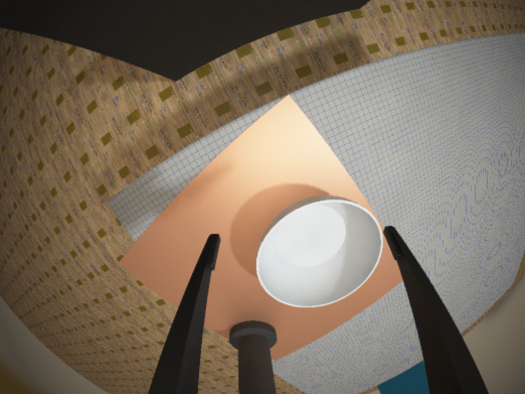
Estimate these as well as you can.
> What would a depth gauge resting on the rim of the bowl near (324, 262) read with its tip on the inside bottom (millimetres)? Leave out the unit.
56
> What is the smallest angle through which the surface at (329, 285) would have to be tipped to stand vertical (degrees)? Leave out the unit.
23
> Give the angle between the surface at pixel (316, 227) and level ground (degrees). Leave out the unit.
0
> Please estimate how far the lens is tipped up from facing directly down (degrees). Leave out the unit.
21
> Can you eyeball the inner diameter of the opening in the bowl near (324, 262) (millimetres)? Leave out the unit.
151
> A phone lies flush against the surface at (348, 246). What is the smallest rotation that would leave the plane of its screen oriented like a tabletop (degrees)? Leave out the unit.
48
